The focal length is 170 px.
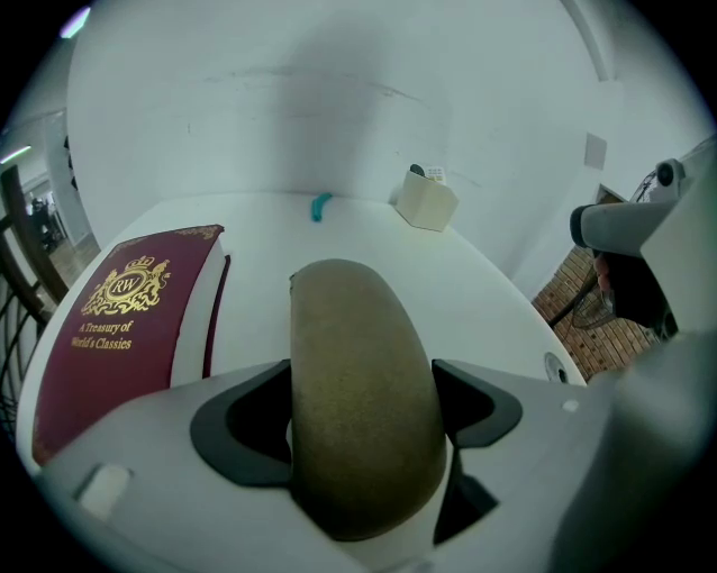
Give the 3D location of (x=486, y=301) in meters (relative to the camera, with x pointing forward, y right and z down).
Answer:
(0.219, 0.192, 0.023)

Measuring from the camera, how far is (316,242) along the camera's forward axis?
9.05 inches

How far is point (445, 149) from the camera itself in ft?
1.165

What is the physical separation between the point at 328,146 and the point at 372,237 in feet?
0.813

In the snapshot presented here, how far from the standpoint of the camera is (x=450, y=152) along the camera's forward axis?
36.0 cm

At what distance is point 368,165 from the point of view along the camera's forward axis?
1.174 ft

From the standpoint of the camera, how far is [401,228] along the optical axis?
1.068 feet

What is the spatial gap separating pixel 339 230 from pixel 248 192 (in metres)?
0.267

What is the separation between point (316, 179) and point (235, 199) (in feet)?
0.611

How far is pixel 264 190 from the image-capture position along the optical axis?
337mm

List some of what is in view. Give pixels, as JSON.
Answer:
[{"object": "glasses case", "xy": [354, 318]}]

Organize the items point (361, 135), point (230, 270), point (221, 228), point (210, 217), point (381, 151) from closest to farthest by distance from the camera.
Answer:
point (221, 228), point (230, 270), point (210, 217), point (361, 135), point (381, 151)

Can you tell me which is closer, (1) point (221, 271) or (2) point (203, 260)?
(2) point (203, 260)

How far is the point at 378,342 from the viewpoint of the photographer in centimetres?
8.2

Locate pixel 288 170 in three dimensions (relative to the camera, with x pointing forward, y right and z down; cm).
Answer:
(32.2, -15.9, -26.2)

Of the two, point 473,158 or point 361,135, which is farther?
point 473,158

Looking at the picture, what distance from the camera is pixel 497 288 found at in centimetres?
25.3

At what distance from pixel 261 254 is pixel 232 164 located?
0.292 m
